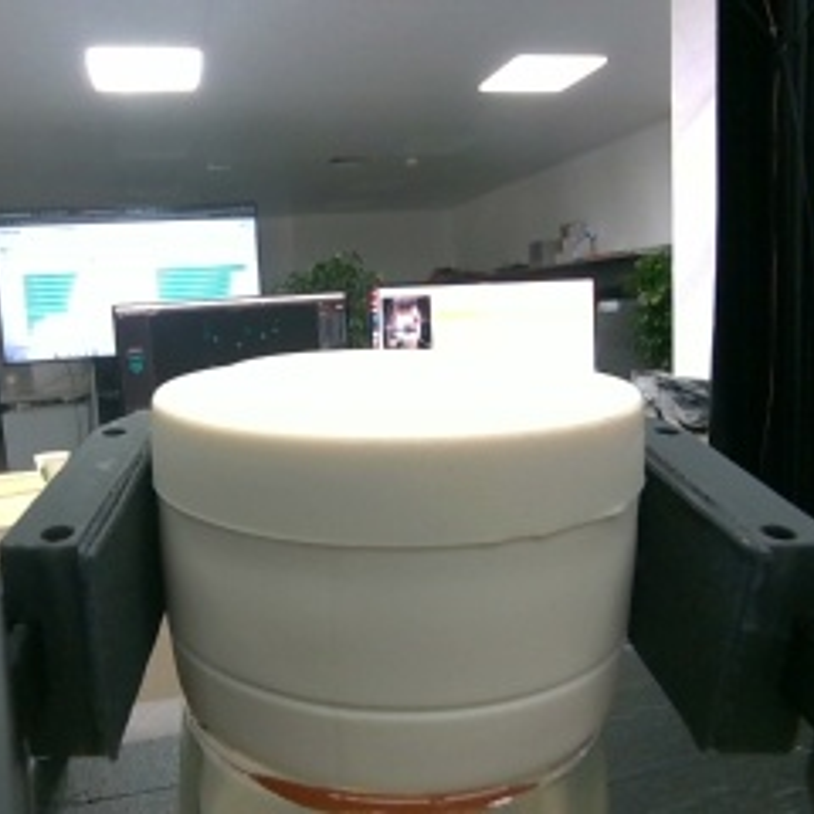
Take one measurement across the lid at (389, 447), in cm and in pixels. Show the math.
Actual size ≈ 5.2 cm
Opposite edges: (154, 447), (642, 447)
Size in pixels = 642 - 154 = 488 px
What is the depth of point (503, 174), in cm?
549.3
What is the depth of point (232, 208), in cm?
426.1
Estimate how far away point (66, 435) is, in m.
4.056
